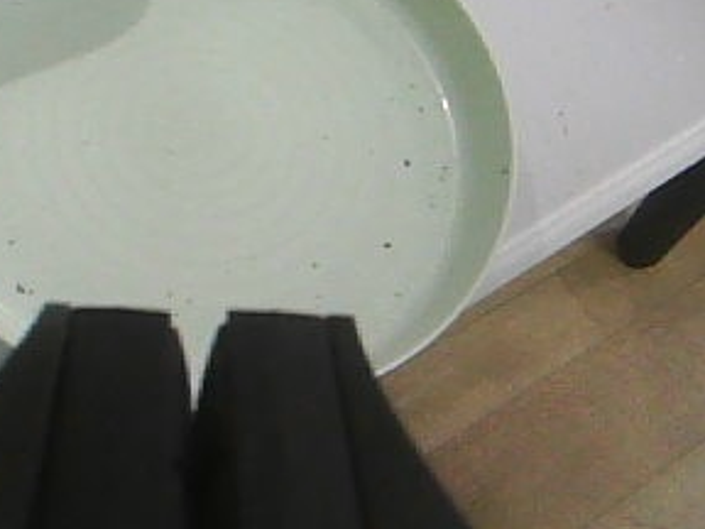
Input: Give me the range from the camera to the surface at 552,91. Roughly is fine. Answer in a sentence.
Output: The surface at 552,91 sits about 16 inches away.
Input: Which is the more faraway one, the surface at 662,331 or the surface at 380,275? Answer in a sentence.
Output: That would be the surface at 662,331.
Input: Nearer to camera: the surface at 52,153, or the surface at 600,317? Tell me briefly.
Output: Looks like the surface at 52,153.
Input: Work out how far the surface at 15,182 is from the camera's viewpoint. Roughly is fine. Answer in a sentence.
Output: It's roughly 13 inches from the lens.
